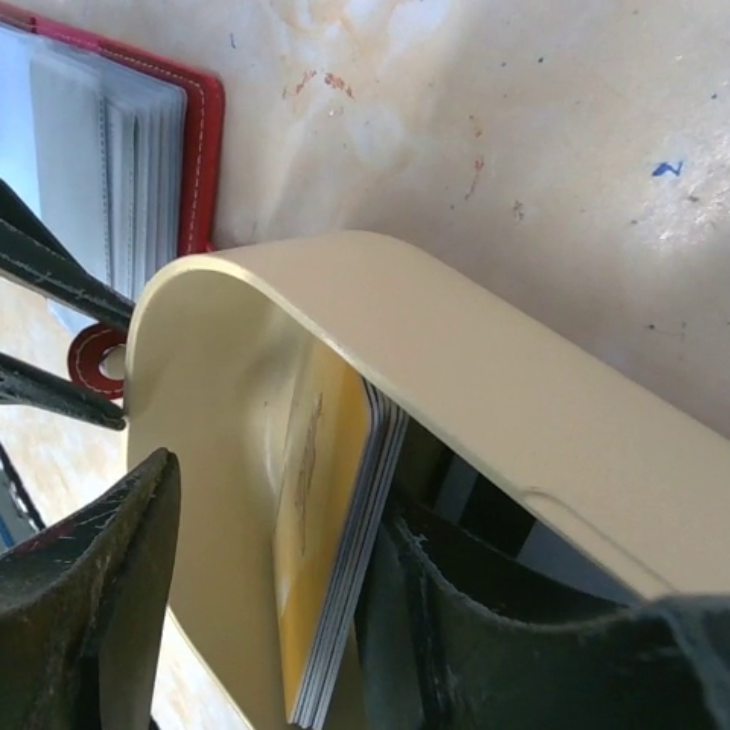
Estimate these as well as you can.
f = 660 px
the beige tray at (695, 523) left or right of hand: Right
